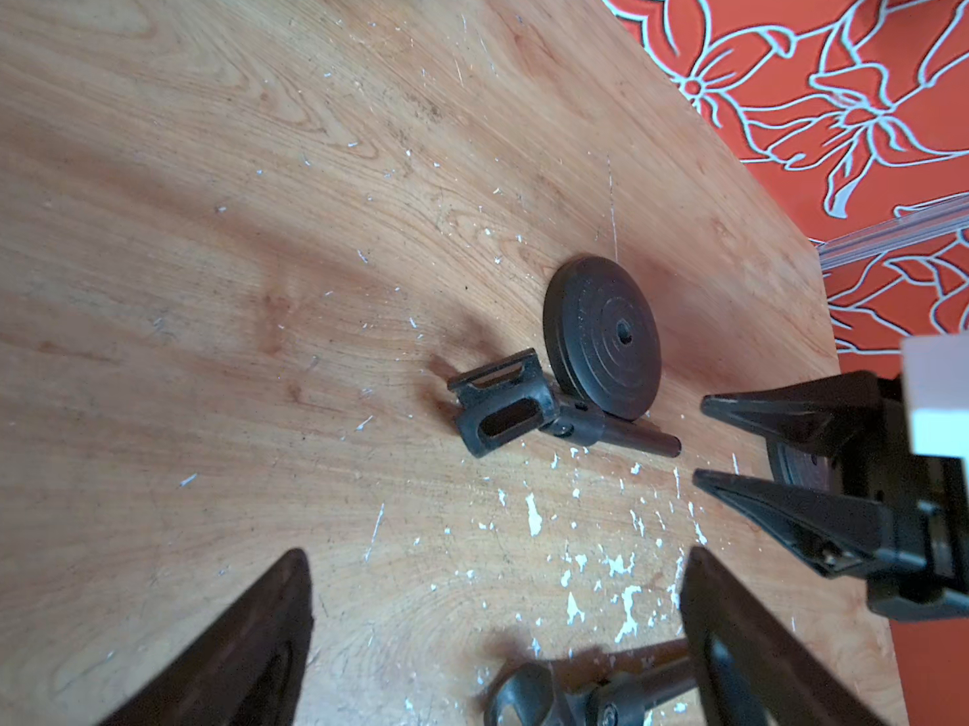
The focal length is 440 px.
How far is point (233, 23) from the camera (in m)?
0.206
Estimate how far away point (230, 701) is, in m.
0.067
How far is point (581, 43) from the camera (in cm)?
41.4
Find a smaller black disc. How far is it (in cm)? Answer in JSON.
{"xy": [599, 322], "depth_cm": 30.2}
